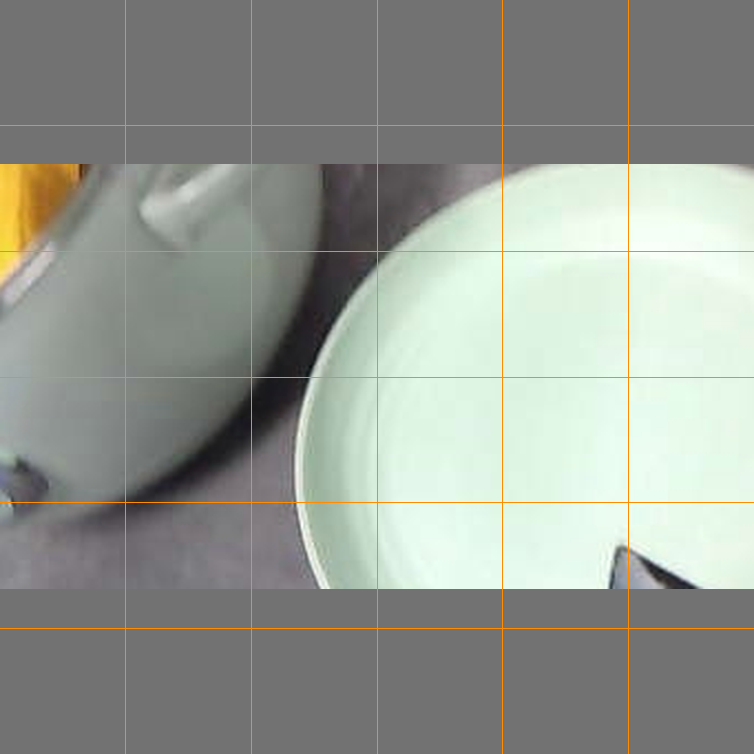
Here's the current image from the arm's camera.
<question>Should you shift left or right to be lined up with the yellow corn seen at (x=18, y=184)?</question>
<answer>Left</answer>
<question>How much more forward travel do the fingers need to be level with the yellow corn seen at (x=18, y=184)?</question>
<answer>Approx. 28.7 cm</answer>
